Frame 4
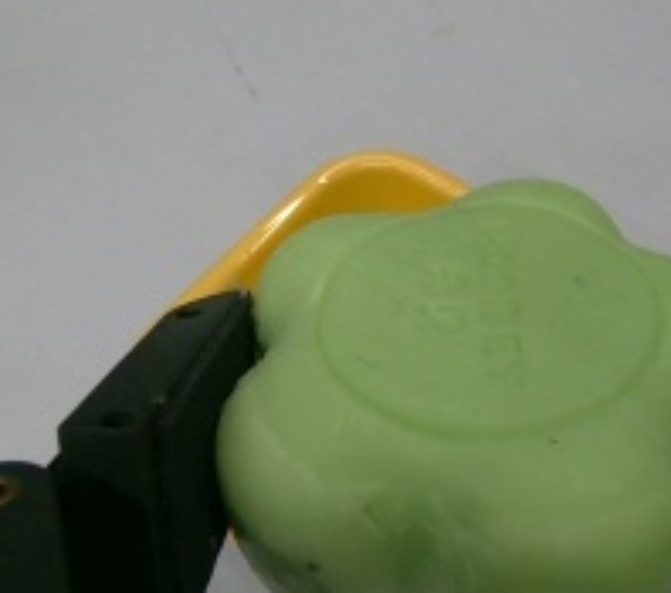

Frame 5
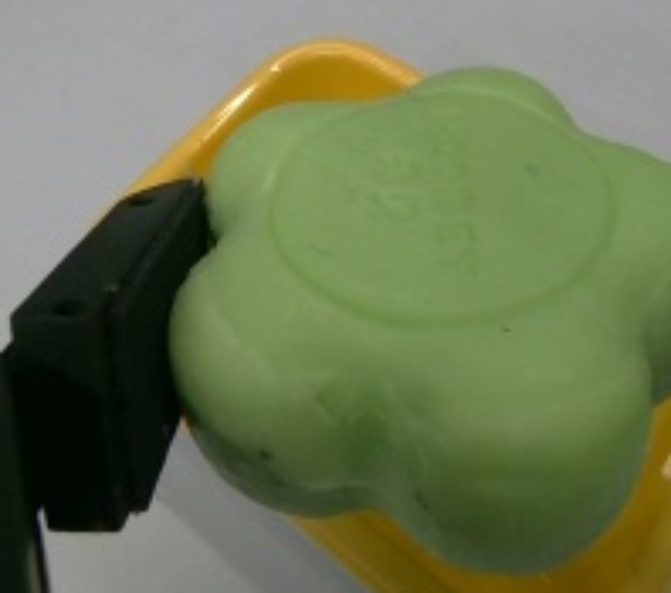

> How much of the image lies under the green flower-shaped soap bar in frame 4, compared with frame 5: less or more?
less
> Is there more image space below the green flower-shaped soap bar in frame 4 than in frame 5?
no
